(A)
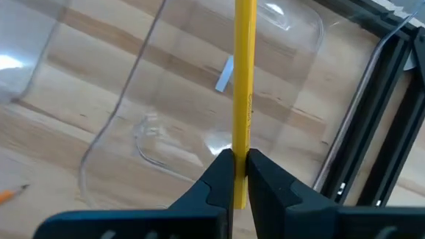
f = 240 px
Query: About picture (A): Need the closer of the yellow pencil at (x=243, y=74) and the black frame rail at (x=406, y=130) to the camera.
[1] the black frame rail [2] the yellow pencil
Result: [2] the yellow pencil
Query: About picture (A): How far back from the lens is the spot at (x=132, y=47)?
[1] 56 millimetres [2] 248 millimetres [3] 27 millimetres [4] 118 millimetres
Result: [2] 248 millimetres
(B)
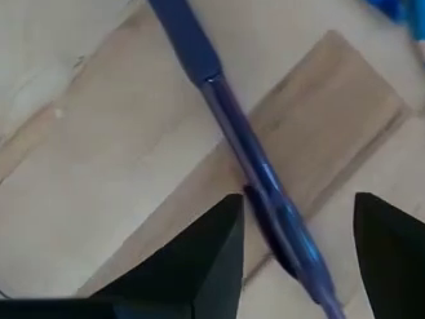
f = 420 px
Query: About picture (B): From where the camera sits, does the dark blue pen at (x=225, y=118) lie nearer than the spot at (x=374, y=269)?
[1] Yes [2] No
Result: [2] No
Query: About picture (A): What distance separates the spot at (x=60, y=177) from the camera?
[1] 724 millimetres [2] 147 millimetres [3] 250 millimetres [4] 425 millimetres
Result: [3] 250 millimetres
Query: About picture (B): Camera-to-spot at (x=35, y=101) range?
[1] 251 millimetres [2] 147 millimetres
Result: [2] 147 millimetres
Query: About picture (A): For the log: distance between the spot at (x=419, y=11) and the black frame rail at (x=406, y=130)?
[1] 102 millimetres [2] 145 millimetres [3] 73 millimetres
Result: [2] 145 millimetres
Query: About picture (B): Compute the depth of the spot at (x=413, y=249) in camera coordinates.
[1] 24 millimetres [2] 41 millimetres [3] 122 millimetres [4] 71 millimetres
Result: [4] 71 millimetres
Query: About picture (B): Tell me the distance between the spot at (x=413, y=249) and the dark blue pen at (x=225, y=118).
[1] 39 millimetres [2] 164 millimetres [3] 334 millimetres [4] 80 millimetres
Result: [4] 80 millimetres
